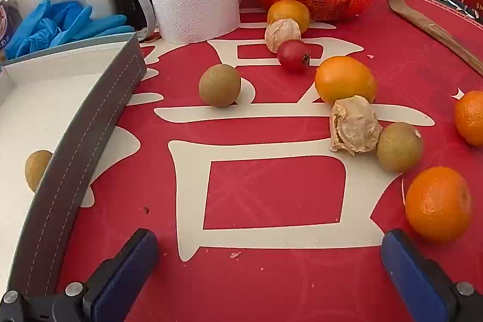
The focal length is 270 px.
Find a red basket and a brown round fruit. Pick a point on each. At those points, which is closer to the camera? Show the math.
Red basket: pixel (329, 0), depth ~ 20.0 cm
Brown round fruit: pixel (221, 82), depth ~ 14.8 cm
Comparison: 14.8 < 20.0
Closer: brown round fruit
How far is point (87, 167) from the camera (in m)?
0.126
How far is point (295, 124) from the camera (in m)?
0.154
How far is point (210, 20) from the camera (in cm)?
20.1
